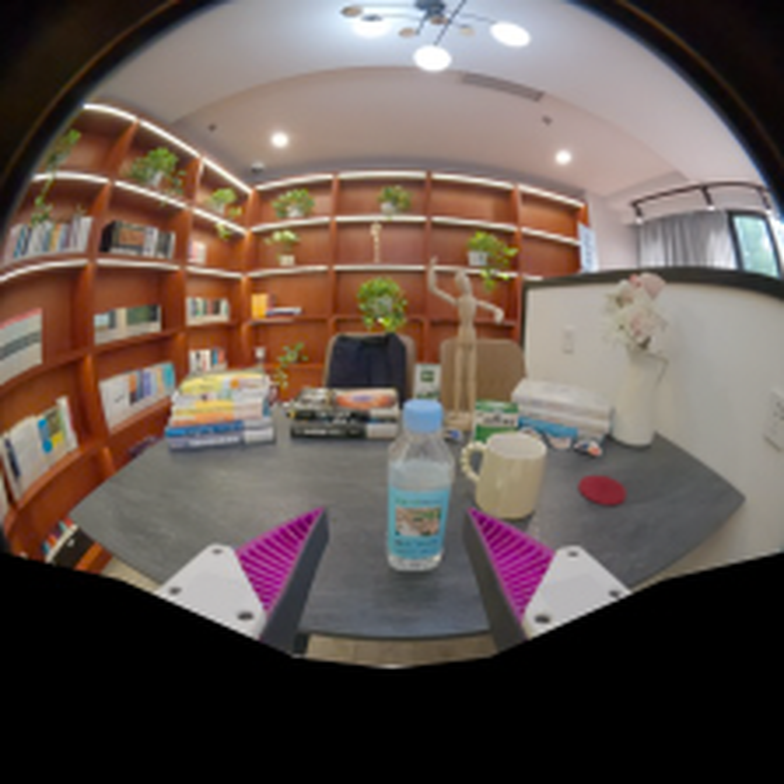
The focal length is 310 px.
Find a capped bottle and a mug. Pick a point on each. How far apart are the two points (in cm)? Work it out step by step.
Capped bottle: at (418, 488), depth ≈ 22.4 cm
Mug: at (512, 474), depth ≈ 32.4 cm
Difference across the image ≈ 12.0 cm
Depth difference = 32.4 - 22.4 = 10.0 cm
Distance = √(difference across the image² + depth difference²) = √(12.0² + 10.0²) = 15.6 cm
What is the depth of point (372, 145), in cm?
186.8
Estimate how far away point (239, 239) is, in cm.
235.4
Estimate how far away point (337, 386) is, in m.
1.226
